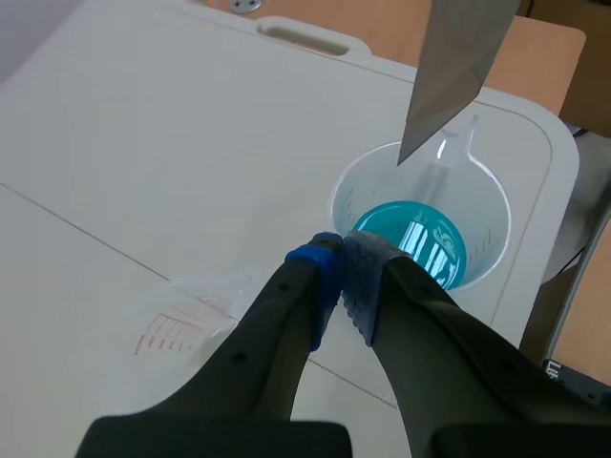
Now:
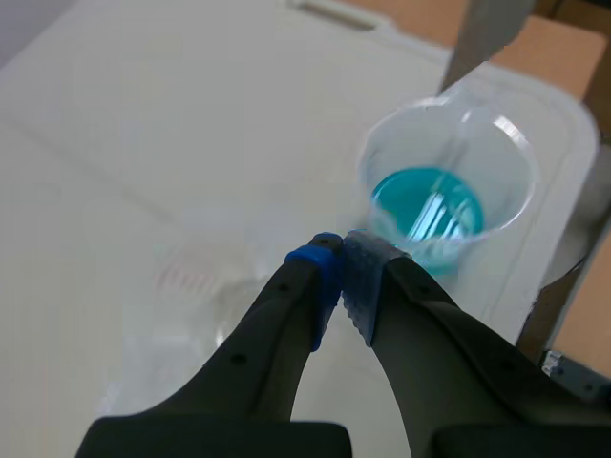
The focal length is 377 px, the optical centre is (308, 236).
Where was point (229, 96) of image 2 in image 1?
[203, 133]
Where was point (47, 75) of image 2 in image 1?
[18, 122]
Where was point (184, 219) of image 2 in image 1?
[165, 266]
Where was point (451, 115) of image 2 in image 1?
[425, 151]
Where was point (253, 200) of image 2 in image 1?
[233, 242]
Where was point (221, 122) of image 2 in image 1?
[196, 160]
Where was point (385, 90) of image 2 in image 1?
[361, 115]
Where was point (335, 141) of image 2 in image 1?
[313, 173]
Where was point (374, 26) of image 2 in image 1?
[347, 49]
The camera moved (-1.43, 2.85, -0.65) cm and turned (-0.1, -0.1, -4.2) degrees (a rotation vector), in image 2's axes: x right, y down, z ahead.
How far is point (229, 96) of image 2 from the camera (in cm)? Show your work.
Same point in image 1: (203, 133)
Lens distortion: small
Without the rotation = (203, 133) rotated by (0.1, 0.1, 4.2) degrees = (212, 125)
Disparity in y = 125 - 96 = 29 px
Pixels from centre = 125 - 236 = -111 px
Depth = (focal length * move down - pixels from centre * move ahead) / disparity = (377 * 2.85 - (-111) * (-0.65)) / 29 = (1074.45 - 72.15) / 29 = 1002.3 / 29 = 34.6 cm
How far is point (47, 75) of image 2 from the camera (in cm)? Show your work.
Same point in image 1: (18, 122)
Lens distortion: small
Without the rotation = (18, 122) rotated by (0.1, 0.1, 4.2) degrees = (28, 101)
Disparity in y = 101 - 75 = 26 px
Pixels from centre = 101 - 236 = -135 px
Depth = (focal length * move down - pixels from centre * move ahead) / disparity = (377 * 2.85 - (-135) * (-0.65)) / 26 = (1074.45 - 87.75) / 26 = 986.7 / 26 = 38.0 cm
